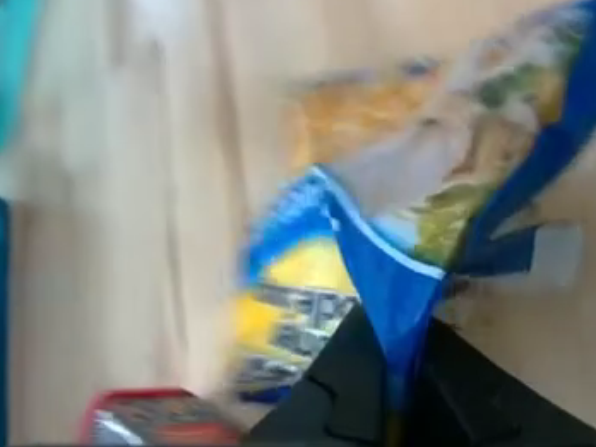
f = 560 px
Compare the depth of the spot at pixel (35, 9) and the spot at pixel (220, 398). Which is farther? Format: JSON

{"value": "spot at pixel (35, 9)"}

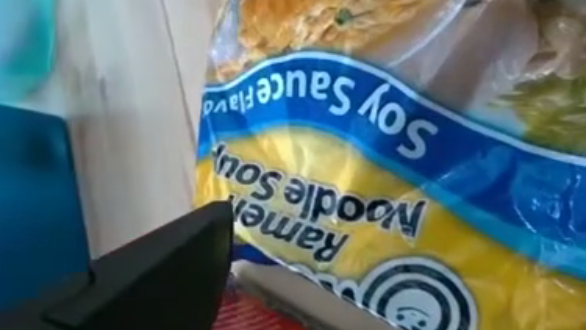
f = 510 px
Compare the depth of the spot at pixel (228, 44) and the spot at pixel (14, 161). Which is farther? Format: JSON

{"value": "spot at pixel (14, 161)"}

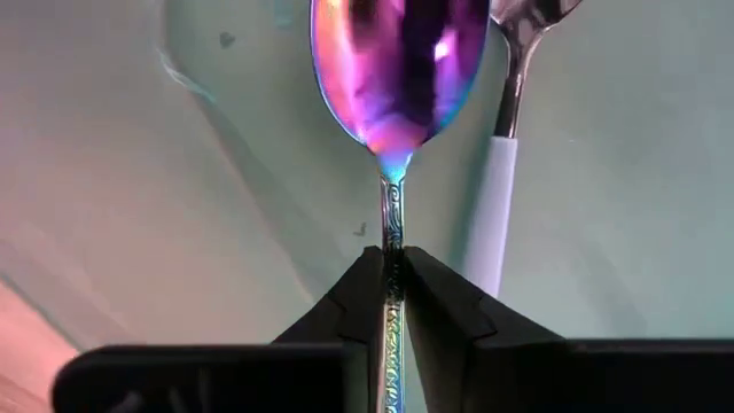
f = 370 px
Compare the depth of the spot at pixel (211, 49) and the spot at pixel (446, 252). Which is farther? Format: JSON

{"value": "spot at pixel (446, 252)"}

